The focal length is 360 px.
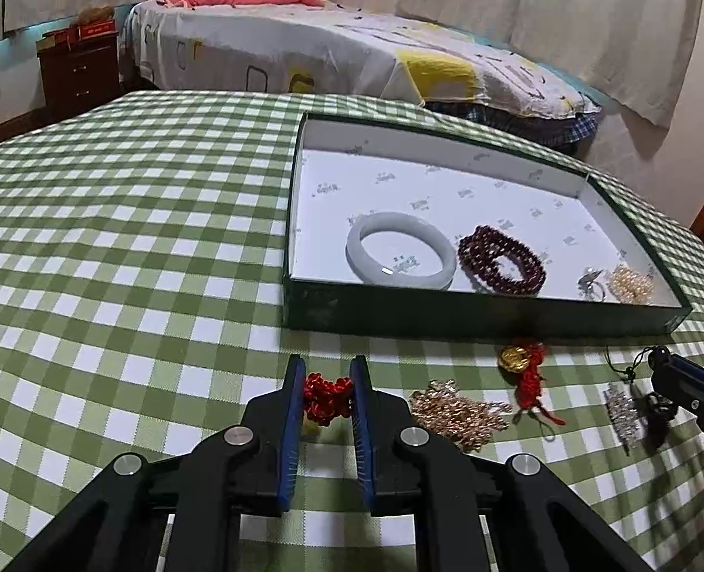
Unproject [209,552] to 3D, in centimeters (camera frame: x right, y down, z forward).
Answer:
(-2.1, 4.1, 4.1)

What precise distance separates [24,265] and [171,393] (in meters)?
0.150

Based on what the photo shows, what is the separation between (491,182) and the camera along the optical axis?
337mm

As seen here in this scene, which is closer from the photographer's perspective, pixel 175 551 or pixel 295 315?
pixel 175 551

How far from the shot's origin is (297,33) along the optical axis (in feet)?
1.990

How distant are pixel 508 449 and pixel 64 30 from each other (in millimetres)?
2270

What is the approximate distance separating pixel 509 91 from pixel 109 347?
0.932 metres

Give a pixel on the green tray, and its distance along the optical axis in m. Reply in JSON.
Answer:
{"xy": [445, 320], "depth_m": 0.177}

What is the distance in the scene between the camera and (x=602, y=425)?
0.529 feet

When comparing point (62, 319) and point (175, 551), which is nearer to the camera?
point (175, 551)

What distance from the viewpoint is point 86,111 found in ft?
4.633

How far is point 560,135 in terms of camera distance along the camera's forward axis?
3.842 ft

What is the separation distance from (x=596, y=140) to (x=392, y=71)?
1.502 m

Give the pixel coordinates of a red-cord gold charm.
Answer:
[524, 369]

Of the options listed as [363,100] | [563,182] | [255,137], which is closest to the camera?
[255,137]

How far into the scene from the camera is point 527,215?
30.5cm

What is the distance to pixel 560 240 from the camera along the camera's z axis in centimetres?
28.7

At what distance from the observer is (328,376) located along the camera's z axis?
0.530 ft

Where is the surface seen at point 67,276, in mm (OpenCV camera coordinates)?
(-168, -5, 167)

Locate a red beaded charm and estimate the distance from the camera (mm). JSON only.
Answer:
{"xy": [326, 399], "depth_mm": 112}
